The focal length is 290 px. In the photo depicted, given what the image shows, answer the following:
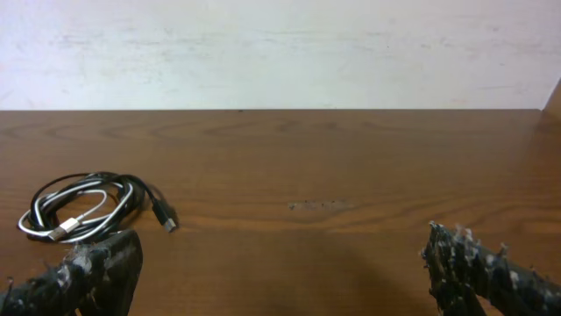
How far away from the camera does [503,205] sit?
352mm

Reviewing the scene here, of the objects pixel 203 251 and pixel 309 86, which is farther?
pixel 309 86

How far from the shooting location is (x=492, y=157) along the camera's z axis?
0.446 m

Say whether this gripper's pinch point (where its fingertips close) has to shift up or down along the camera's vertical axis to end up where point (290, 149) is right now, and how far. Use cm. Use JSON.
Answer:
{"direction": "up", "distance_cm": 4.7}

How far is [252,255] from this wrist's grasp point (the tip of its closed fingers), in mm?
213

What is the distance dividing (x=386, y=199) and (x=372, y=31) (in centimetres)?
33.7

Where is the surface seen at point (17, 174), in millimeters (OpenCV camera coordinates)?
(-392, 26, 425)

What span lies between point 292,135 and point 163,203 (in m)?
0.248

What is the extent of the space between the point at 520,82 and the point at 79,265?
0.762 m

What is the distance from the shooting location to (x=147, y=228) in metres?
0.330

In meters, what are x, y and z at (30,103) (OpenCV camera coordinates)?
(-0.544, -0.118, 0.619)

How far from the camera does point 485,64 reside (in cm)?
55.8

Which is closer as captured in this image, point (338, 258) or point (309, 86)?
point (338, 258)

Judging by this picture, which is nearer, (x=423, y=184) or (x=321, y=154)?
(x=423, y=184)

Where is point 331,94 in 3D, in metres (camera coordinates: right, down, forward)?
(0.113, -0.131, 0.596)

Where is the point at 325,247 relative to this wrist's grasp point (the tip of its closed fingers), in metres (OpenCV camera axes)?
(0.051, 0.061, 0.209)

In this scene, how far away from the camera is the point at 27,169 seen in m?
0.436

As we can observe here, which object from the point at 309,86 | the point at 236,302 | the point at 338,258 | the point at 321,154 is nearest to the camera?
the point at 236,302

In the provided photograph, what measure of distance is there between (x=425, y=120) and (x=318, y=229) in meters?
0.373

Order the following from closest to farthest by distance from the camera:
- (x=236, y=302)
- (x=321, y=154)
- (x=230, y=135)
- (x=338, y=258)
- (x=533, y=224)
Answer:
(x=236, y=302), (x=338, y=258), (x=533, y=224), (x=321, y=154), (x=230, y=135)

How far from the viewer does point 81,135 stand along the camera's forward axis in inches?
20.67

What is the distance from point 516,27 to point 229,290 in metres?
0.662

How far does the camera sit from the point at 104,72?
0.581 meters

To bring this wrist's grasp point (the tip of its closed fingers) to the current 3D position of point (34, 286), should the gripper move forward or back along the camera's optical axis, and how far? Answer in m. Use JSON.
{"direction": "back", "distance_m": 0.031}

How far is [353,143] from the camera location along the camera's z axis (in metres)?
0.490

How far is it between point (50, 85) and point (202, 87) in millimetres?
325

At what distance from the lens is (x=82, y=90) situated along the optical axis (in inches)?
23.70
